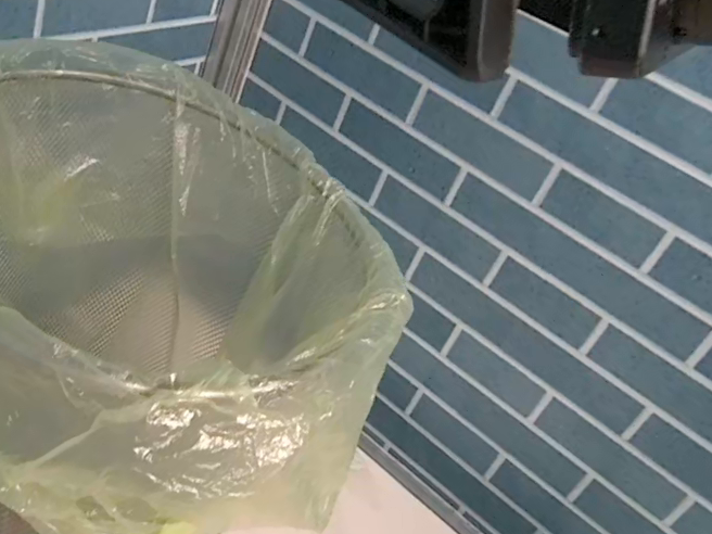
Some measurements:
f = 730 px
Give me the direct distance from the liner bag at pixel (169, 448) to point (374, 112).
1: 87.2 in
2: 9.0 in
3: 40.8 in
4: 19.1 in
Answer: 4
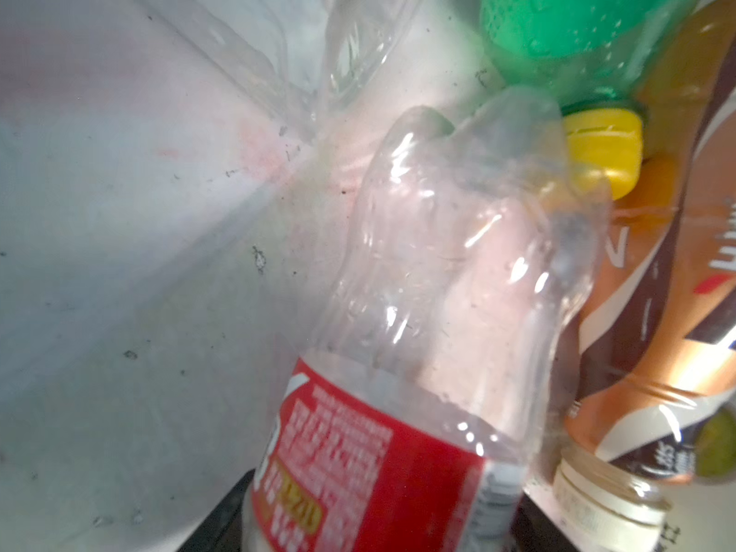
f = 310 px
Give me the direct distance from point (608, 342) to point (155, 241).
1: 1.9 in
2: 2.8 in
3: 4.1 in
4: 6.0 in
Answer: 4
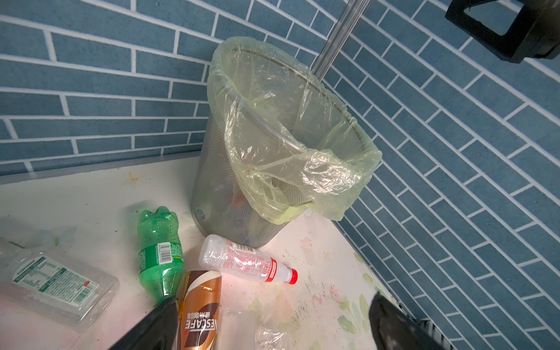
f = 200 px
Give me the direct distance from point (361, 236) to the flattened bottle at pixel (51, 281).
1: 80.4 in
2: 47.6 in
3: 28.1 in
Answer: 3
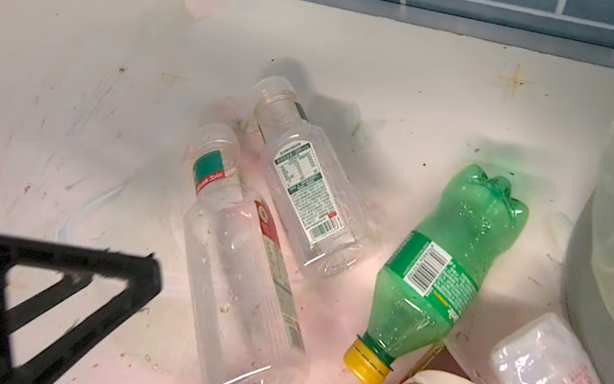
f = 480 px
Give me the direct distance from the green bottle at pixel (443, 269) to point (197, 382).
1: 16.5 in
2: 8.2 in
3: 11.6 in
4: 5.7 in
Answer: 2
